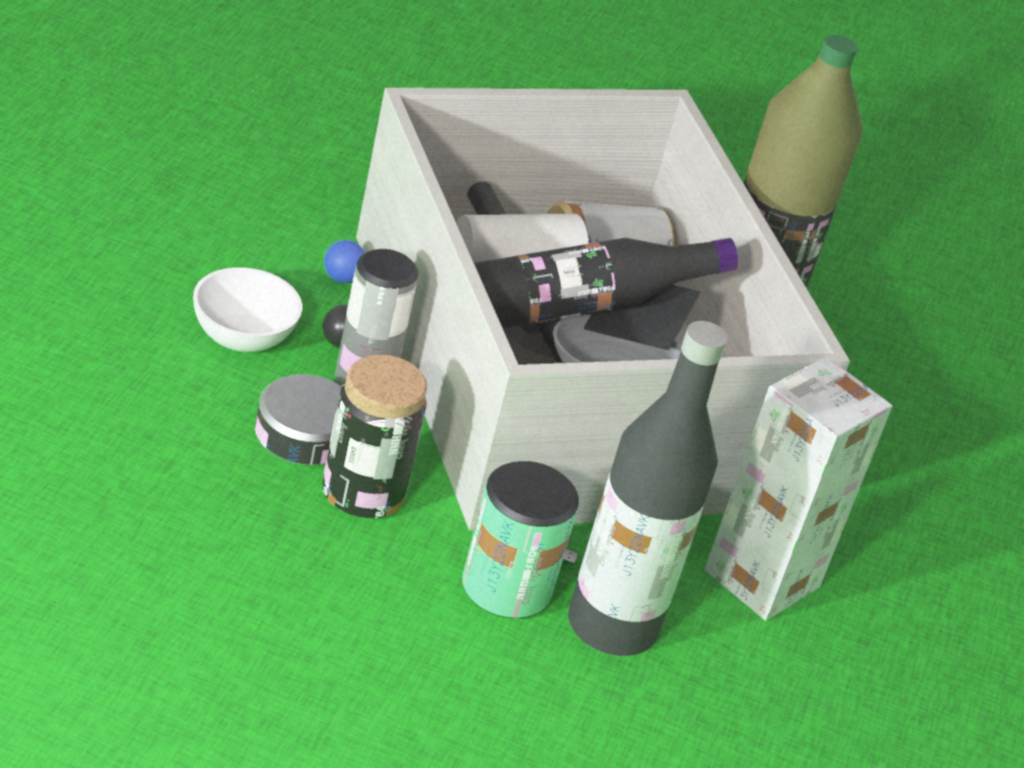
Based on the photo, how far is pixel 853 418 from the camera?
1754 mm

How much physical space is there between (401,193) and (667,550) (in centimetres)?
46.8

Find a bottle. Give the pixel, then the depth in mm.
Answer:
(650, 507), 1695 mm

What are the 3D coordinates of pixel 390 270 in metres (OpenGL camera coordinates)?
(-0.102, 0.095, -1.900)

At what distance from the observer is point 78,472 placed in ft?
6.013

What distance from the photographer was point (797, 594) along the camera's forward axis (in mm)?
1876

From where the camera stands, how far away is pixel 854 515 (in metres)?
1.986

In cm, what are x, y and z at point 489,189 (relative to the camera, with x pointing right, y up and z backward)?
(-2.1, 18.2, -210.8)

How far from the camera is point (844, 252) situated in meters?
2.301

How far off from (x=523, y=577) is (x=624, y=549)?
0.299ft

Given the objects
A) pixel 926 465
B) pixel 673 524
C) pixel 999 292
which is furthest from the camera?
pixel 999 292

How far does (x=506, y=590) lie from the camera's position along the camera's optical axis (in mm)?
1779

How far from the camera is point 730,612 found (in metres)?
1.859

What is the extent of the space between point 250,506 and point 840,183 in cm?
61.9

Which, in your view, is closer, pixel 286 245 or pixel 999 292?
pixel 286 245

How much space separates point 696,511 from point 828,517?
159mm

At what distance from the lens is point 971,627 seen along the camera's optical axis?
1904mm

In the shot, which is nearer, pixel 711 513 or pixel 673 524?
pixel 673 524
